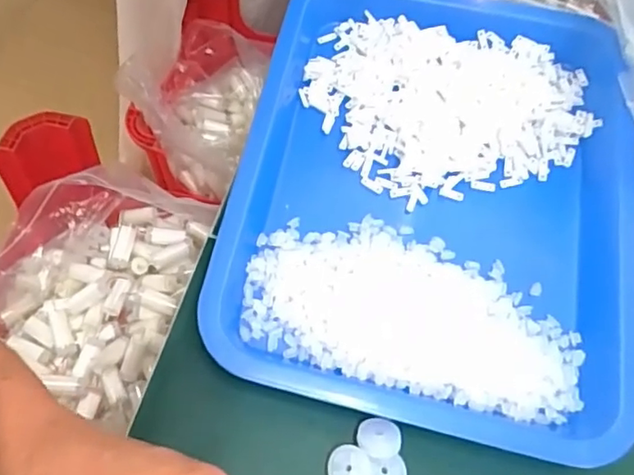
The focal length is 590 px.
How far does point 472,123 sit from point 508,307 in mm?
116

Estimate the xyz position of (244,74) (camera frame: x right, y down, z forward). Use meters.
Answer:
(-0.120, -0.267, 0.955)

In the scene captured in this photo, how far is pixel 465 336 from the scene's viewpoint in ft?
1.077

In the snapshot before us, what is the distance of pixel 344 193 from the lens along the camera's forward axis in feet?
1.211

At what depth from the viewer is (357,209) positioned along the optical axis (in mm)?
363

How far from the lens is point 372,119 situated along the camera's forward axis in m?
0.383

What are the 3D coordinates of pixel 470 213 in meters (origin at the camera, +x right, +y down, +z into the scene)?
(0.093, -0.015, 0.374)

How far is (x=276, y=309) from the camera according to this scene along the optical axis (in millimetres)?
331

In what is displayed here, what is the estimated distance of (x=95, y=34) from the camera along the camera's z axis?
1522 mm

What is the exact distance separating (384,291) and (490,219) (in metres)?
0.087

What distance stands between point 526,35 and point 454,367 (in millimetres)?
237

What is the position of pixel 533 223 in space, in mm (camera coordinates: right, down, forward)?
(130, -9, 375)

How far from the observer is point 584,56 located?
1.357ft

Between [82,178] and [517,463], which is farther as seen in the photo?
[82,178]

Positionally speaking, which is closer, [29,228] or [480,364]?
[480,364]

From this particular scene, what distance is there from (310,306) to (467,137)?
0.147 m

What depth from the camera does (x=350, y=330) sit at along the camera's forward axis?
0.324m

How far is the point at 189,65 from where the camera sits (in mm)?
970

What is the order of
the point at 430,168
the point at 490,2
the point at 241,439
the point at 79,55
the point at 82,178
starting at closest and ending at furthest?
the point at 241,439, the point at 430,168, the point at 490,2, the point at 82,178, the point at 79,55

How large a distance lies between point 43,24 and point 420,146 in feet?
4.972

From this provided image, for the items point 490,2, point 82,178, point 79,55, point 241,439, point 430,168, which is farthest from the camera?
point 79,55

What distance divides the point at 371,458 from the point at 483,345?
3.34 inches

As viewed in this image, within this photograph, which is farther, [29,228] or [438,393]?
[29,228]
